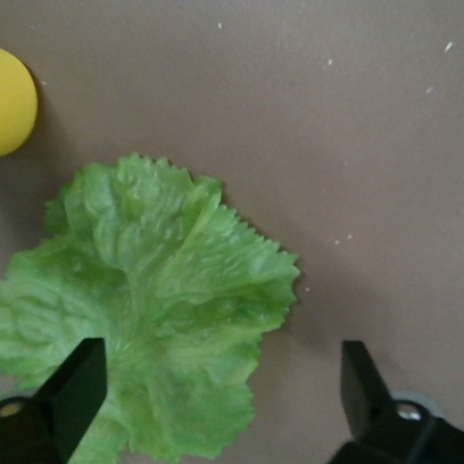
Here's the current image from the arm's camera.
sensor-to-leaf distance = 7 inches.
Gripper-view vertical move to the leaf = Up.
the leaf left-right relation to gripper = Left.
